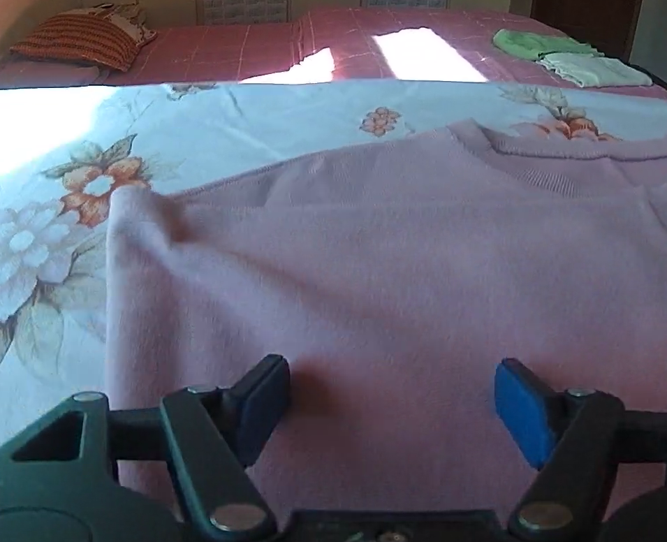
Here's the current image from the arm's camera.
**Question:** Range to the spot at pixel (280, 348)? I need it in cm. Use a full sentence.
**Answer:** The spot at pixel (280, 348) has a depth from the camera of 16.9 centimetres.

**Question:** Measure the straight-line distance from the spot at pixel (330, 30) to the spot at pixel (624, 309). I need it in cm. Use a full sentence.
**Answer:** In the real scene, the spot at pixel (330, 30) and the spot at pixel (624, 309) are separated by 145.9 centimetres, point to point.

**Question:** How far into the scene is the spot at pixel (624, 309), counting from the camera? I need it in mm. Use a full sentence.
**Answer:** Measured from the camera, the spot at pixel (624, 309) is 176 millimetres away.

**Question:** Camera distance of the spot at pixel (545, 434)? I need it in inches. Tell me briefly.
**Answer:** The spot at pixel (545, 434) sits 4.0 inches from the camera.

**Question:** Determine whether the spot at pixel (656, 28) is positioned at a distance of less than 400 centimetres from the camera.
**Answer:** yes

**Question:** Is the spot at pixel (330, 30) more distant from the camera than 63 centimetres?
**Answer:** yes

